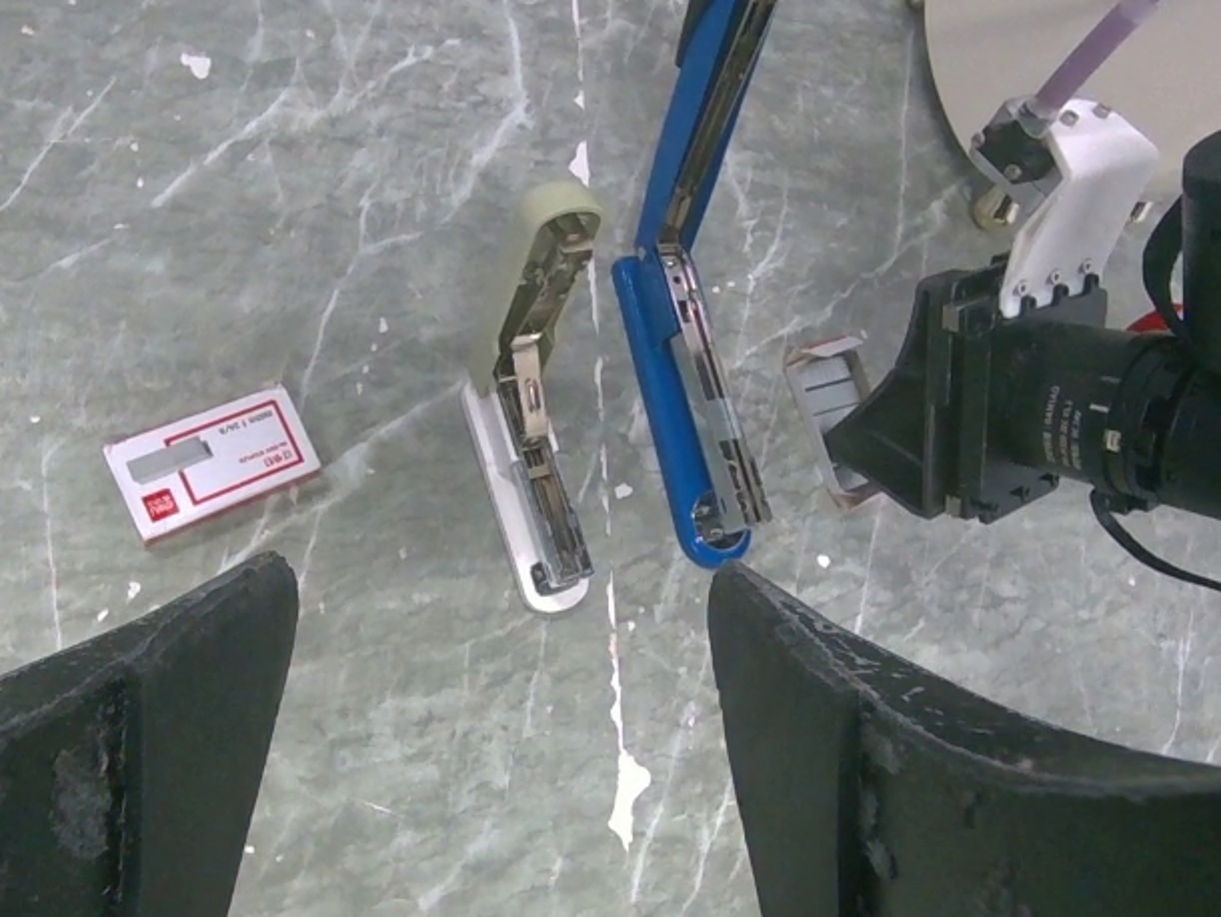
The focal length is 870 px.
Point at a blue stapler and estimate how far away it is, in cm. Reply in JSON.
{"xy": [715, 495], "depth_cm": 38.8}
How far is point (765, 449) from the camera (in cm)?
42.9
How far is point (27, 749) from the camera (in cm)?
7.1
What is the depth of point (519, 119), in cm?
41.9
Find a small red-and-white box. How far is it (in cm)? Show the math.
Pixel: (209, 461)
Edge pixels: (122, 496), (299, 425)
Apparent size = √((299 − 122)² + (496 − 425)²) = 191 px
True size ≈ 6.7 cm
Depth = focal length × true size / apparent size = 870 × 6.7 / 191 = 30.5 cm
